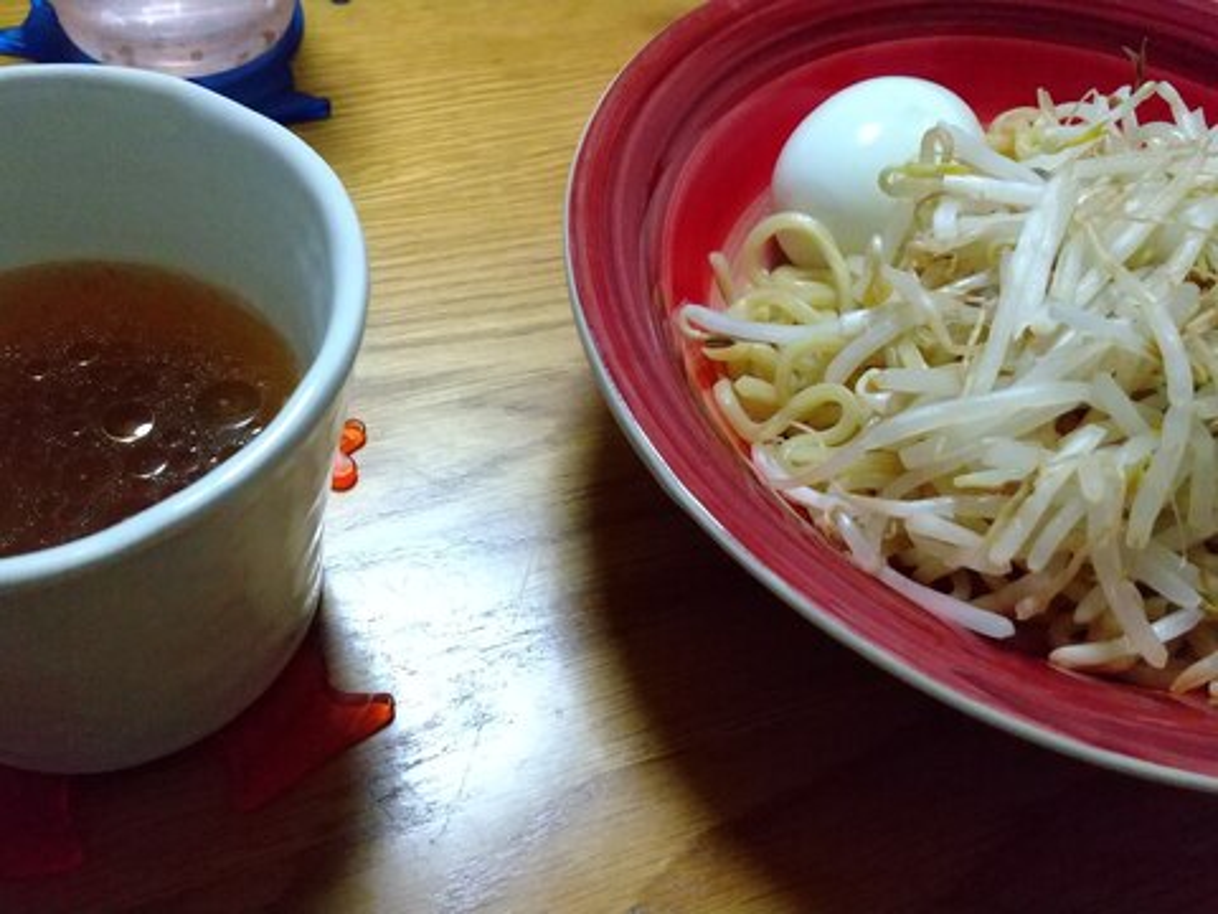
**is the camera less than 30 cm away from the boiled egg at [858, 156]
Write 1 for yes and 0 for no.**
0

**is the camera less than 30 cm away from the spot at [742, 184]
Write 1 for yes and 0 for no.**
0

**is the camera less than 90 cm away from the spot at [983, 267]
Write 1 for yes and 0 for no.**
1

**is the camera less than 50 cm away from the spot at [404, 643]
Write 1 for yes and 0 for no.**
1

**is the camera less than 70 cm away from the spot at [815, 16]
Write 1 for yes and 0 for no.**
1

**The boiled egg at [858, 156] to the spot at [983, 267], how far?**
3.8 cm

